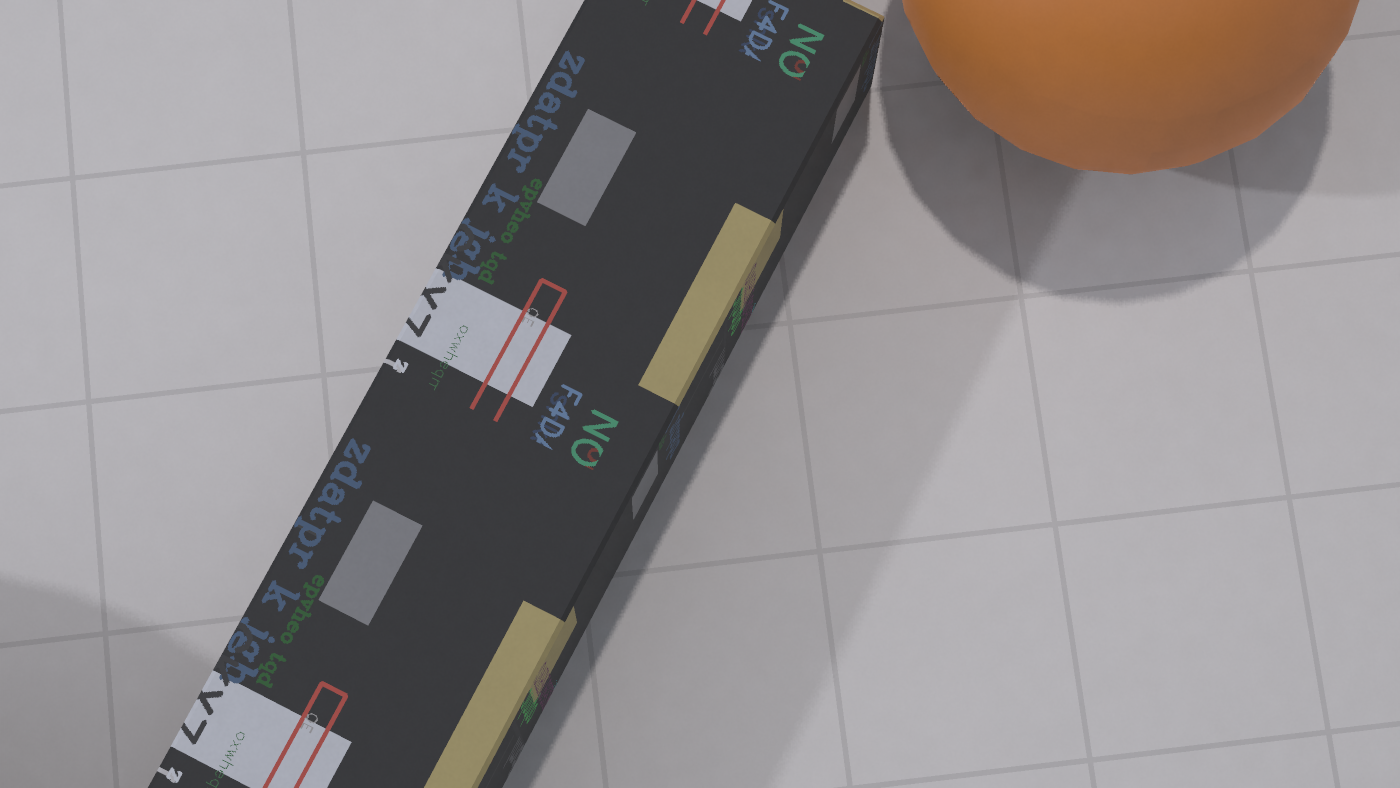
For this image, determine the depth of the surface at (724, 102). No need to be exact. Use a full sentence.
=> The scene depth at the surface at (724, 102) is 20 inches.
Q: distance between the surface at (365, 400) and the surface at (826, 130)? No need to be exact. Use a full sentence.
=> The surface at (365, 400) and the surface at (826, 130) sit about 4 inches from each other.
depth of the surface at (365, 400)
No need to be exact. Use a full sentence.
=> The depth of the surface at (365, 400) is 19 inches.
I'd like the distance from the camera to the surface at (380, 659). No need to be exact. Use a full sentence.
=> The estimated depth of the surface at (380, 659) from the camera is 19 inches.
